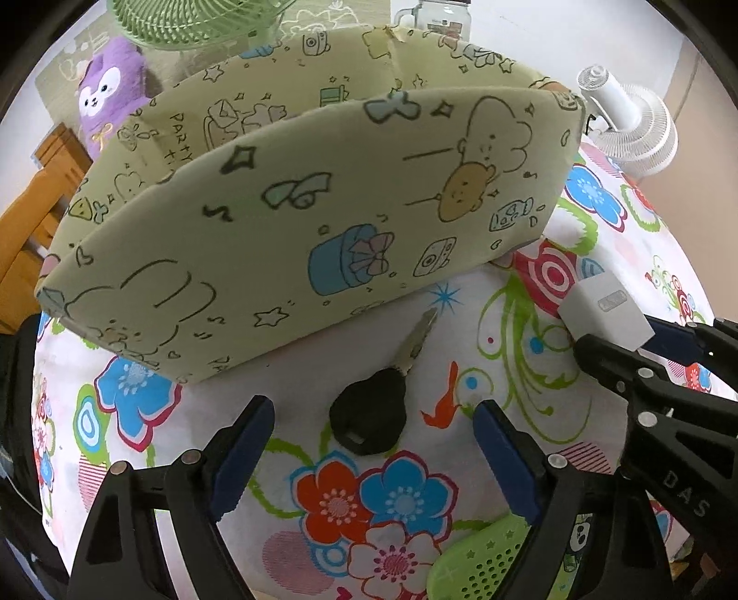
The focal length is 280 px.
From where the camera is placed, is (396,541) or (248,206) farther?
(396,541)

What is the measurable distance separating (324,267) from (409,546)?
0.390 ft

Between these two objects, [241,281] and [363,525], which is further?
[363,525]

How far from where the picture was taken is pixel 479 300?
0.137 meters

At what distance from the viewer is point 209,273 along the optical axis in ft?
0.214

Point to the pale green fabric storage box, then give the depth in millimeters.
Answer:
(295, 221), 64 millimeters

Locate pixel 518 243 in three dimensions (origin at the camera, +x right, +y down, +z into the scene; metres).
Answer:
(0.075, -0.040, 0.127)

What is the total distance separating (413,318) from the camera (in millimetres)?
134

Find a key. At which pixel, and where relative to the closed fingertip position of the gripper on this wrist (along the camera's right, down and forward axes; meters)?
[382, 396], offset (0.005, -0.003, -0.013)

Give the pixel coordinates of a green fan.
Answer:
(193, 23)

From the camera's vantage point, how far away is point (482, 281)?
0.141 metres

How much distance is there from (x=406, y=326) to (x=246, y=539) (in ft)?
0.432

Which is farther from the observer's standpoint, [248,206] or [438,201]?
[438,201]

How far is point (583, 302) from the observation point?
0.106 meters

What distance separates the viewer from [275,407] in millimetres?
120

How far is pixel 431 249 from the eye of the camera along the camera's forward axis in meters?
0.101

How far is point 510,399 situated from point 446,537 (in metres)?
0.070

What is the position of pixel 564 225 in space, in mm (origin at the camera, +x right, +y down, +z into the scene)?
(136, -69, 158)

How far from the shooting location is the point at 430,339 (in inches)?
5.13

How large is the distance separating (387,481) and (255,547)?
7.4 cm
